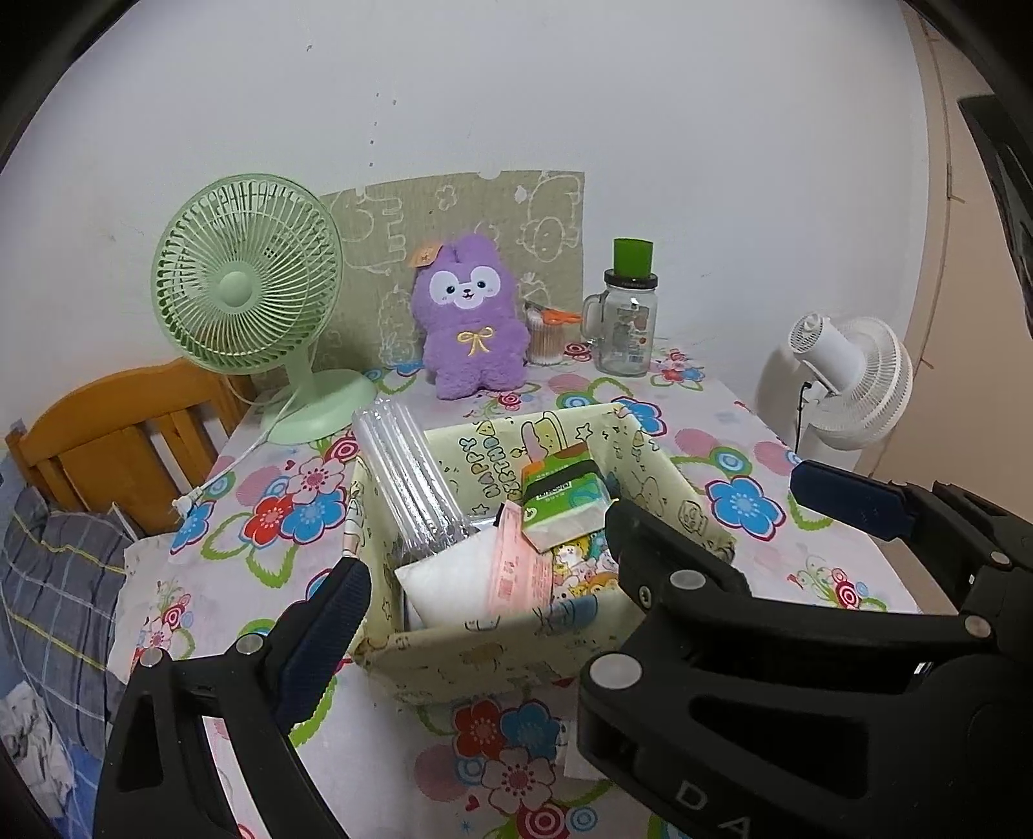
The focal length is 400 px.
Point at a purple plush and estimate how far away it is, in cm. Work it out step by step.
Position in the image: (464, 295)
Edges: (422, 328), (514, 306)
Apparent size = √((514 − 422)² + (328 − 306)²) = 95 px
Actual size ≈ 12.0 cm
Depth = focal length × actual size ÷ apparent size = 400 × 12.0 ÷ 95 = 50.5 cm
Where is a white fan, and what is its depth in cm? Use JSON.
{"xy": [859, 397], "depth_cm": 53.6}
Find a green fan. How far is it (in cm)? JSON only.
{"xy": [245, 275], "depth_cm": 27.2}
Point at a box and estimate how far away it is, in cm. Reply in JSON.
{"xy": [543, 645], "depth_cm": 16.9}
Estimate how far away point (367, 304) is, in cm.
53.0
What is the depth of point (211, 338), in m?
0.296
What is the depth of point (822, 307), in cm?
67.8
